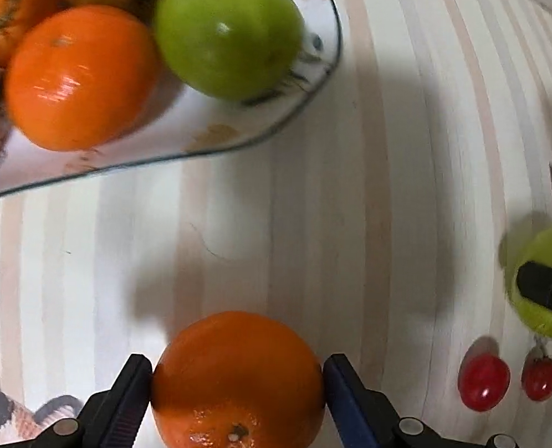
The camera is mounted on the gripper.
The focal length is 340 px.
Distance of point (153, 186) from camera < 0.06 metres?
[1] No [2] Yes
1

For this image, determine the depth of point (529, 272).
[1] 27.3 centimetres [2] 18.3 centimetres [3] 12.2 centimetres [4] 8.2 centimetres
3

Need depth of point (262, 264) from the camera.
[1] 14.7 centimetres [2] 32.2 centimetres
1

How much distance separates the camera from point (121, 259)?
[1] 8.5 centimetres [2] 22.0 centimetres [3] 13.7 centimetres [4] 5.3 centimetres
3

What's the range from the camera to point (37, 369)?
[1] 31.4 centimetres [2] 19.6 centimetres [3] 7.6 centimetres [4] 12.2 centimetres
4

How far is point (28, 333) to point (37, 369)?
1.8 centimetres

